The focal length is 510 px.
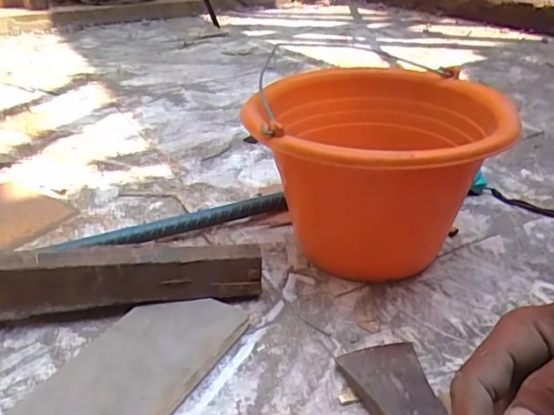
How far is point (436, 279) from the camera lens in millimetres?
512

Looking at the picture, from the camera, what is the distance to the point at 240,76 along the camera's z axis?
1178 millimetres

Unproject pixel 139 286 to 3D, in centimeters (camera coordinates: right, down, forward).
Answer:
(-12.4, 7.1, 46.3)

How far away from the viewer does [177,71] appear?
1.247 metres

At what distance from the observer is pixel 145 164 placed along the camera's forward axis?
0.769 meters

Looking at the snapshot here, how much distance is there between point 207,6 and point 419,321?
154.0 centimetres

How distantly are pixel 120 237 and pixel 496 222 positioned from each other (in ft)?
1.411

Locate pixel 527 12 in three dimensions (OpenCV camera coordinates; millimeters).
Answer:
(703, -548, 1436)

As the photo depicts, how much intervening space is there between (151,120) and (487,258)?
25.24 inches

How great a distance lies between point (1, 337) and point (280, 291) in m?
0.257

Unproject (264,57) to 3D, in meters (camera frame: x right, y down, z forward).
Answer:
(-0.032, -0.391, 1.330)

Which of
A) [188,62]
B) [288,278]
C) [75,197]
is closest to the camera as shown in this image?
[288,278]

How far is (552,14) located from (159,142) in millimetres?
1169

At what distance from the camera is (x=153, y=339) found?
0.428 metres

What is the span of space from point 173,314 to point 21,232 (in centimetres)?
25.1

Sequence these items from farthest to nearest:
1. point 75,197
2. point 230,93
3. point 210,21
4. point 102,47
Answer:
1. point 210,21
2. point 102,47
3. point 230,93
4. point 75,197

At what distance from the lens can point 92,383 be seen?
390 mm

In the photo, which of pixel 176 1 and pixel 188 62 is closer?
pixel 188 62

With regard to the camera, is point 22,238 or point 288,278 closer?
point 288,278

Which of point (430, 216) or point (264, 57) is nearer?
point (430, 216)

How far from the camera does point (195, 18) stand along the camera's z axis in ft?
5.428

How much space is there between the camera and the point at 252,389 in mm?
402

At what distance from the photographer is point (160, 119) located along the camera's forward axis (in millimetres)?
943
